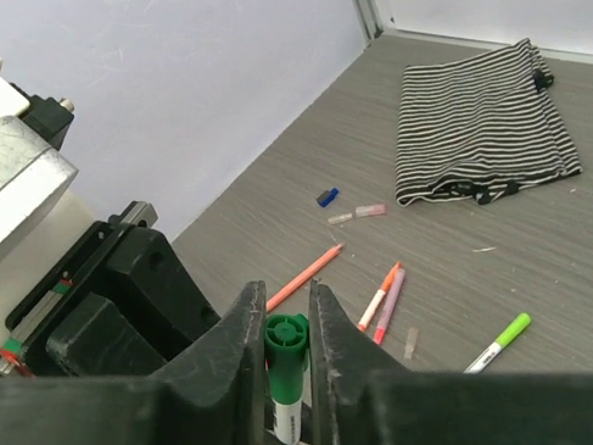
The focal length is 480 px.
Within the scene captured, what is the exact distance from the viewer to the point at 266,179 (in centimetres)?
78.4

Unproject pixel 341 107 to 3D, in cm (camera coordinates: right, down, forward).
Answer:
(7.7, -19.5, 82.2)

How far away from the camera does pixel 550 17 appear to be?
0.68 meters

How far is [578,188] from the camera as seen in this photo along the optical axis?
0.55 metres

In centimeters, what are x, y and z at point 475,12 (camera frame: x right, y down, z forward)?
(28.6, -33.5, 77.0)

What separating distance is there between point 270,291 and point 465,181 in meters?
0.29

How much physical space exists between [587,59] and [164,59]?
23.87 inches

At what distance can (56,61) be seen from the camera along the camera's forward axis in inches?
25.03

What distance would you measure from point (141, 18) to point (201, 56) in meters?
0.11

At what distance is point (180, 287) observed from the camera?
0.18m

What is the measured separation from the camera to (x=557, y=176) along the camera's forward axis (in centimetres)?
56.1

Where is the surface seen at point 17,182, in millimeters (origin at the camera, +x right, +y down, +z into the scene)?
(-70, -10, 119)

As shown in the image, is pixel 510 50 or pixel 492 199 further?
pixel 510 50

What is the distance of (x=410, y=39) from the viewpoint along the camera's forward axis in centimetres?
86.5

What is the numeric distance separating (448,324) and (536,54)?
0.43m

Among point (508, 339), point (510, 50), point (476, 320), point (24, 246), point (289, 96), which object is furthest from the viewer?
point (289, 96)

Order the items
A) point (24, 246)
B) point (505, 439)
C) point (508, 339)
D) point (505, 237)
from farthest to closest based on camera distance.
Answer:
point (505, 237) → point (508, 339) → point (24, 246) → point (505, 439)

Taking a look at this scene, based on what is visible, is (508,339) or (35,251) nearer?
(35,251)

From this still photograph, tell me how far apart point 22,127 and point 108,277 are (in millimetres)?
62

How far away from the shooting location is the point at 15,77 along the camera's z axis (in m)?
0.61

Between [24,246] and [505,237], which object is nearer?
[24,246]

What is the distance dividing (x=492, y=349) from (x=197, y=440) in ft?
1.55

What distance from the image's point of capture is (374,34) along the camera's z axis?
957 mm
